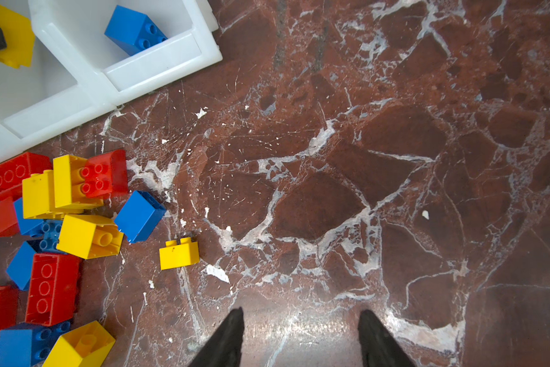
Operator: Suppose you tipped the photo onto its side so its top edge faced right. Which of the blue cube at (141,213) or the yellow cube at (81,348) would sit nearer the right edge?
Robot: the blue cube
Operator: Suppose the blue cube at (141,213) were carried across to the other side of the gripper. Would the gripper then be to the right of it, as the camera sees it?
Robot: no
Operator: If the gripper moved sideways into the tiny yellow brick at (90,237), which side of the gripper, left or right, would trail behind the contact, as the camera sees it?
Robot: right
